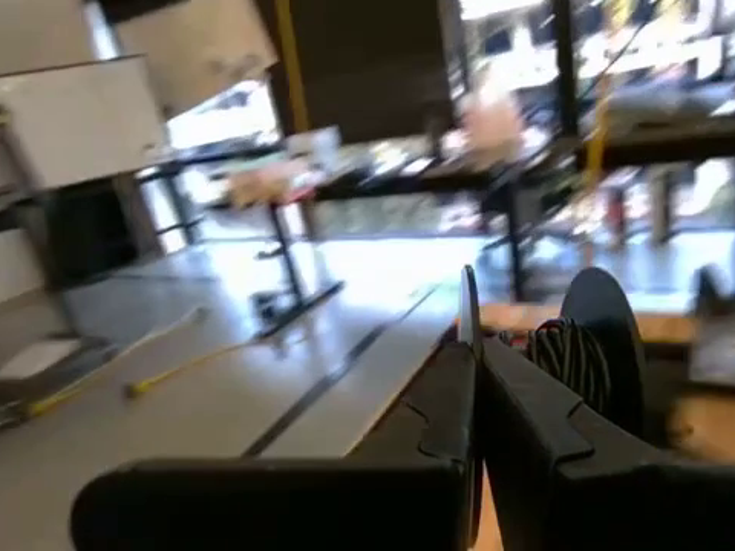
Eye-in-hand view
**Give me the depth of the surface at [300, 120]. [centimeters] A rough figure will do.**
368

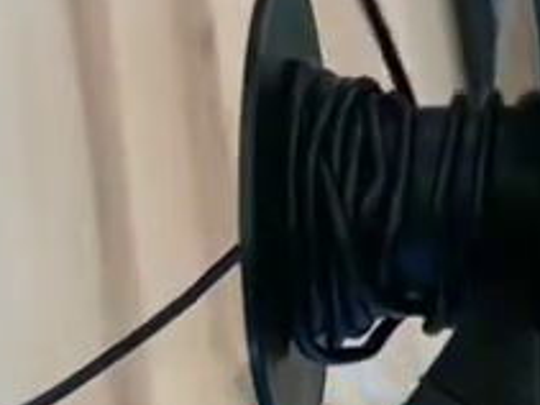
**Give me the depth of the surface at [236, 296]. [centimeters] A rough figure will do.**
35

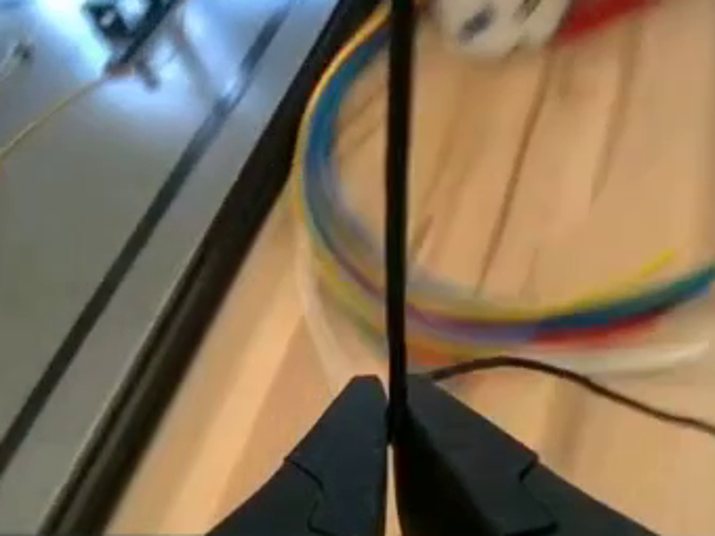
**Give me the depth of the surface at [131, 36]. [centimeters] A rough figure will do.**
262

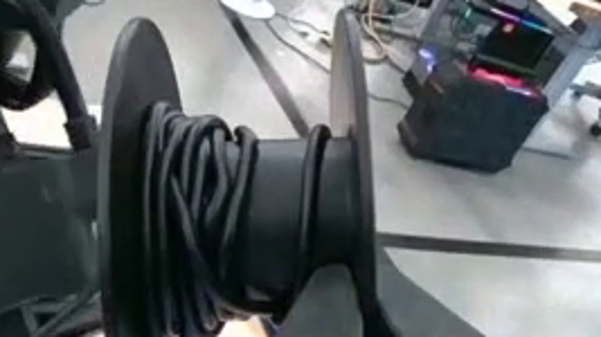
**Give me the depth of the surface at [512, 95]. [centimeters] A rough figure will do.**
294

